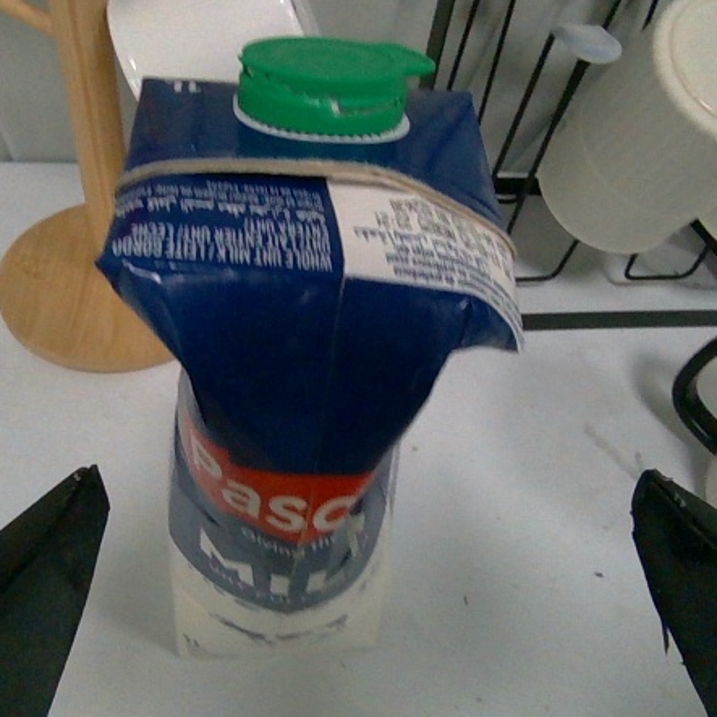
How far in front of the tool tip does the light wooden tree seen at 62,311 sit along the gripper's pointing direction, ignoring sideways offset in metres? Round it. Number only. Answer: 0.21
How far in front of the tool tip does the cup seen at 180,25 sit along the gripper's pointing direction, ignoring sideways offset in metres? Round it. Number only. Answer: 0.18
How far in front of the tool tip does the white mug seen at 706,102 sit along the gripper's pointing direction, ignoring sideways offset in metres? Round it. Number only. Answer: 0.17
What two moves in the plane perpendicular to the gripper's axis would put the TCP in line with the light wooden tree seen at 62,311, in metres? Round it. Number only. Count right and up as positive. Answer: [-0.13, -0.08]
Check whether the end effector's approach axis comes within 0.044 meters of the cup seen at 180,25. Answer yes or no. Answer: No
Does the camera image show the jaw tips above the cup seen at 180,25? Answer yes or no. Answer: No
